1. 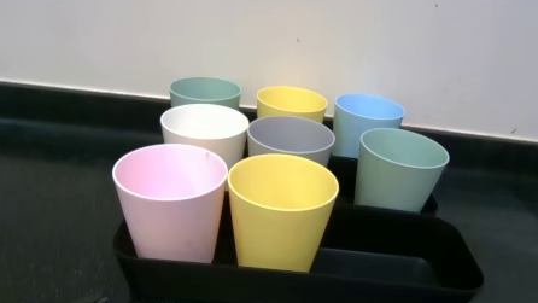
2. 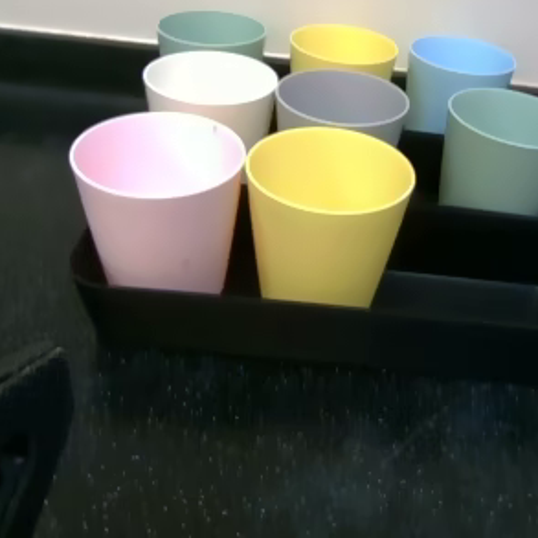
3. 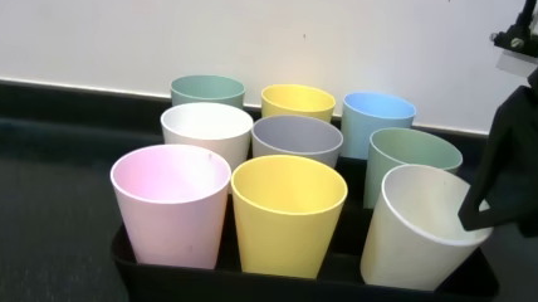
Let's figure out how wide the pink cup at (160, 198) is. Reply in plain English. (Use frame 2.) From the image, the width of the pink cup at (160, 198) is estimated at 6.3 centimeters.
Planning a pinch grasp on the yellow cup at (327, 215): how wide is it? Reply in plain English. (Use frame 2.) Edge to edge, the yellow cup at (327, 215) spans 6.4 centimeters.
